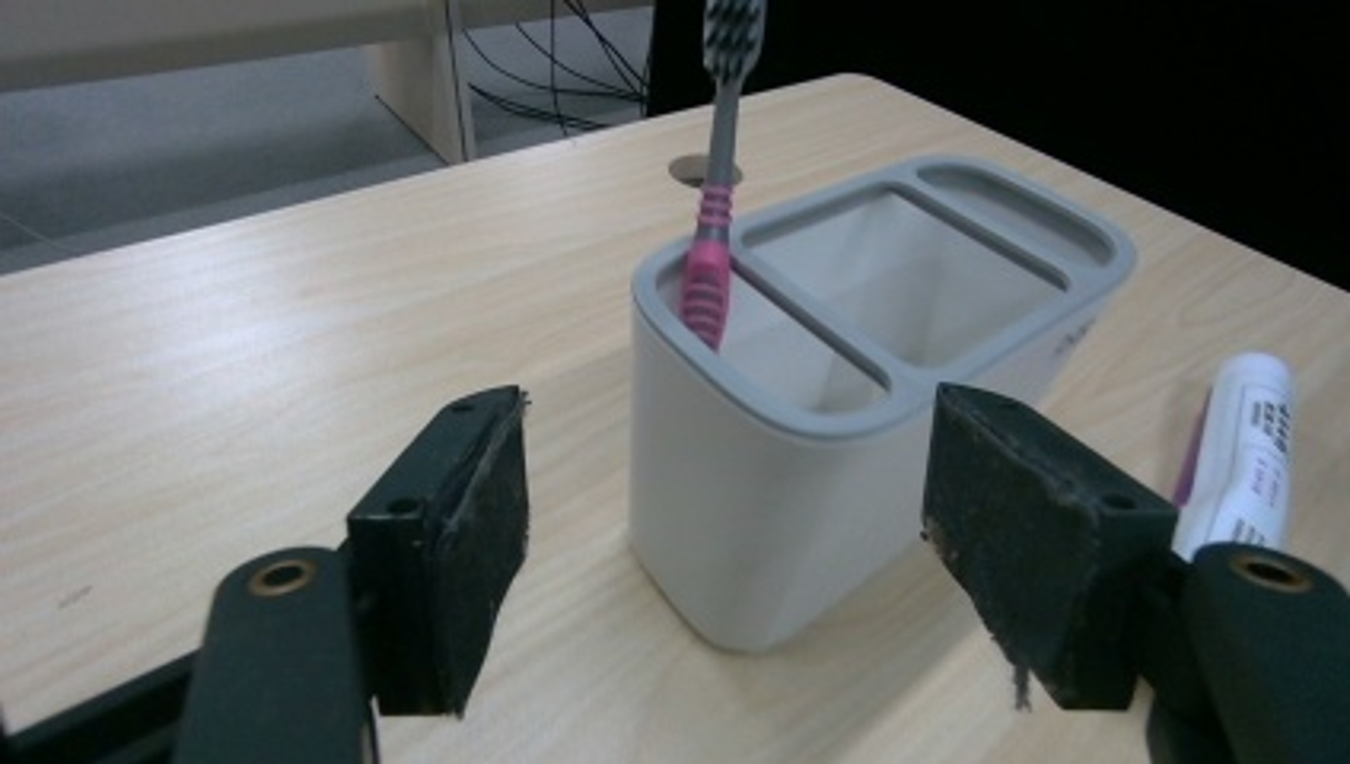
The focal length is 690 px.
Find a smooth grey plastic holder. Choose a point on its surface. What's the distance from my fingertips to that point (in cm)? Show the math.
Where the fingertips would meet: at (734, 428), depth ≈ 11.4 cm
Smooth grey plastic holder: at (931, 275), depth ≈ 24.3 cm
Forward = object depth - fingertip depth = 24.3 - 11.4 = 12.9 cm
Right of the fingertips ≈ 8.0 cm
Down from the fingertips ≈ -4.5 cm
Total distance = sqrt(forward^2 + right^2 + down^2) = sqrt(12.9^2 + 8.0^2 + (-4.5)^2) = 15.8 cm
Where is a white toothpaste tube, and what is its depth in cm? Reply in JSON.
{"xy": [1230, 501], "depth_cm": 25.3}
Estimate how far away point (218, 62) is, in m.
1.248
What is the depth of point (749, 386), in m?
0.147
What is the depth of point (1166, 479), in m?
0.295
